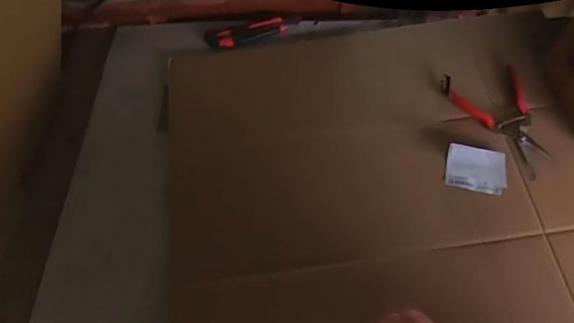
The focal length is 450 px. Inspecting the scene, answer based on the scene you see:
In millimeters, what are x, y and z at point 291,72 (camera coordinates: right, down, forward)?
(8, -154, 776)

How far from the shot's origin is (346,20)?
83.0cm

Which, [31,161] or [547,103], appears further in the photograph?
[547,103]

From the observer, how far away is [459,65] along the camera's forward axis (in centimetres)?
73.4

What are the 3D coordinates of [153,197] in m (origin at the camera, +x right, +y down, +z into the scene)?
(-0.194, 0.053, 0.650)

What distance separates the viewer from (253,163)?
0.69 metres

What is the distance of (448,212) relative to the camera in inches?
24.77

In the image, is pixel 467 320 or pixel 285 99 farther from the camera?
pixel 285 99

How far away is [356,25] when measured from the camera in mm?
811

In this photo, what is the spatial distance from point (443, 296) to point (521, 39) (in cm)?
46.2

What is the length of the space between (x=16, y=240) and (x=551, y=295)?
0.72 metres

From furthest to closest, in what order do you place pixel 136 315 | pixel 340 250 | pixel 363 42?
pixel 363 42, pixel 340 250, pixel 136 315

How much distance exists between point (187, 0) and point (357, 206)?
455 mm

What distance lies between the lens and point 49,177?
2.244 feet

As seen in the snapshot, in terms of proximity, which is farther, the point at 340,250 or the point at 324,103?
the point at 324,103

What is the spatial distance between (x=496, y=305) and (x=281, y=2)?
1.945ft

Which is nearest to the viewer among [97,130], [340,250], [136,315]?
[136,315]

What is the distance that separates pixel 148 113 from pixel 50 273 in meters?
0.28

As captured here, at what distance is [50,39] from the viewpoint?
628mm

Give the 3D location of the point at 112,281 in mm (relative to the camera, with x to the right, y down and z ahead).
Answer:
(-234, 161, 599)

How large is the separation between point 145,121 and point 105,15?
238mm

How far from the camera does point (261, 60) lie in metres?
0.78

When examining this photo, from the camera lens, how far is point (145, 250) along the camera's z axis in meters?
0.62
